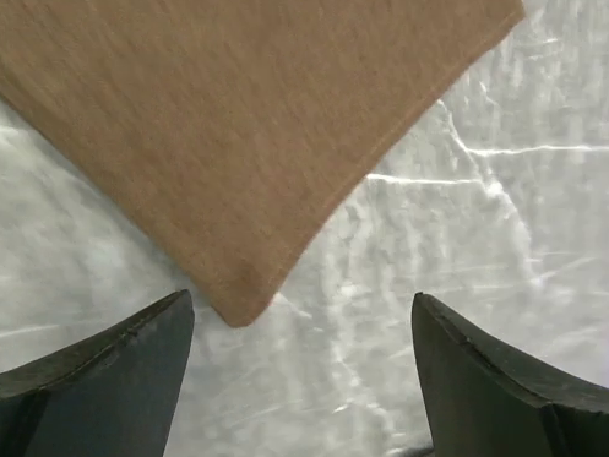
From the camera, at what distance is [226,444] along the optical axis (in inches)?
10.43

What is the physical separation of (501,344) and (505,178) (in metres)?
0.274

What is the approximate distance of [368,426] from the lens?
1.112ft

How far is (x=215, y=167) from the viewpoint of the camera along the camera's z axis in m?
0.206

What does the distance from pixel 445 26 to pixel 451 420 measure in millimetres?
227

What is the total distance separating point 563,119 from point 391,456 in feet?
0.962

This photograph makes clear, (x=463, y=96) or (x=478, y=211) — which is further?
(x=478, y=211)

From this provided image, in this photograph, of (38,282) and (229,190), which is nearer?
(38,282)

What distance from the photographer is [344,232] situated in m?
0.269

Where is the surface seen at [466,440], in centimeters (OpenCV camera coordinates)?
(3.2, 4.2, 9.3)

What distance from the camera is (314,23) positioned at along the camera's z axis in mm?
218

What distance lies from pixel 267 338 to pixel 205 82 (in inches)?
5.34

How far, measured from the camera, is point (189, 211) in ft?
0.665

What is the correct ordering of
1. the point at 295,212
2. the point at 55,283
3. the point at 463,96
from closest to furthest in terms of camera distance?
the point at 55,283 < the point at 295,212 < the point at 463,96

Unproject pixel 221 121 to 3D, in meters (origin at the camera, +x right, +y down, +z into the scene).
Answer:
(-0.034, -0.044, 0.202)

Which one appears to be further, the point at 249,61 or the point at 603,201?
the point at 603,201

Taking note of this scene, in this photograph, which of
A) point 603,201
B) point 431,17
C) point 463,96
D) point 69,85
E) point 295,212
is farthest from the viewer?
point 603,201

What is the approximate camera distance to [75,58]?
0.164 metres

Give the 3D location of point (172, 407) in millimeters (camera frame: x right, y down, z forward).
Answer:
(-35, 48, 127)

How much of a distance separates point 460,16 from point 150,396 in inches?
10.01

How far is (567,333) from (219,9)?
484 mm

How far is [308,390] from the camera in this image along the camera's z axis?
29.0 centimetres

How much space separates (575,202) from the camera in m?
0.418
